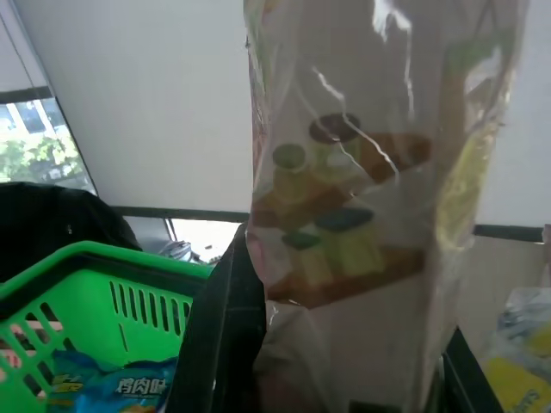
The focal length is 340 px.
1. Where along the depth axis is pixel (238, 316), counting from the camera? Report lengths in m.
~0.062 m
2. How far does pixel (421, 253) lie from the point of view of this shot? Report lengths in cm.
~6.9 cm
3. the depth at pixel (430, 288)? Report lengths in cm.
~6.9 cm
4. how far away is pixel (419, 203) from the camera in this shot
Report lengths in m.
~0.068 m
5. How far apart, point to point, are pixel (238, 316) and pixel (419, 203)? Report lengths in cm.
~4.2 cm
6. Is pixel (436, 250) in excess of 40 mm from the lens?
yes
